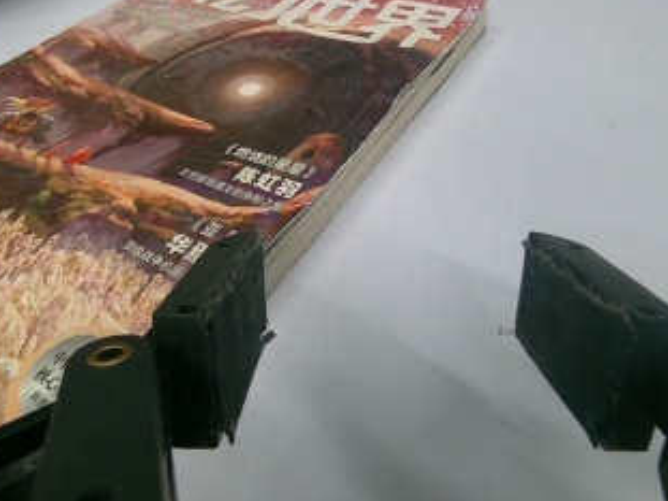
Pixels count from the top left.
- Who's farther from the camera here, pixel 239,237 or pixel 497,299?
- Farther: pixel 497,299
- Which has the larger distance to the camera, pixel 196,142 or pixel 138,267?
- I think pixel 196,142.
- Estimate the true distance between pixel 138,267 and pixel 606,142.
- roughly 168mm
- How far would I have to move to get from pixel 196,142 to pixel 239,237 in a straight line?
- It's about 91mm.
- How much distance separates the camera from pixel 606,142?
- Depth: 169mm.
- What depth does the camera see pixel 662,65 at?
- Its depth is about 197mm.
